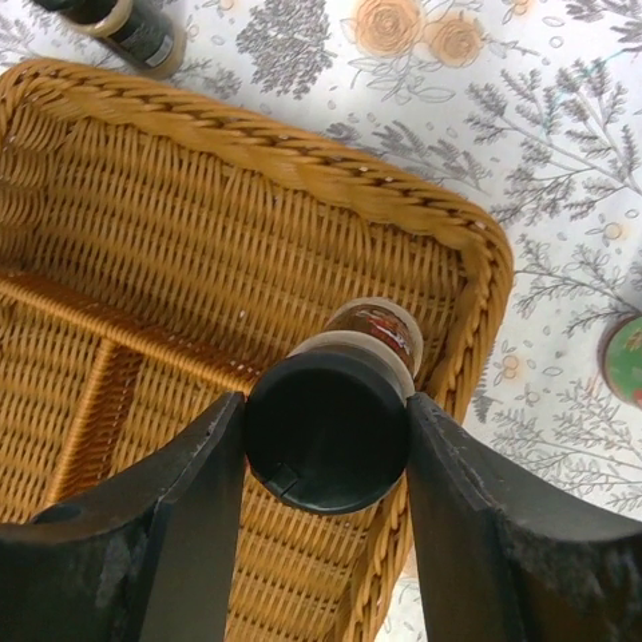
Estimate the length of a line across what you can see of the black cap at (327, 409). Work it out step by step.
Physical span ≈ 3.8 cm
Opposite edges: (327, 351), (327, 514)
Apparent span = 514 - 351 = 163 px
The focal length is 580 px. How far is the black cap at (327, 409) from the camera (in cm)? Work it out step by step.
Depth = focal length · physical span / apparent span = 580 · 3.8 / 163 = 13.5 cm
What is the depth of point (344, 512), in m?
0.135
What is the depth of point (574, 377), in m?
0.336
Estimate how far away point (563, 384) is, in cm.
33.7
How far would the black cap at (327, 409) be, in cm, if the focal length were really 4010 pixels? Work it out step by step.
Depth = focal length · physical span / apparent span = 4010 · 3.8 / 163 = 93.5 cm
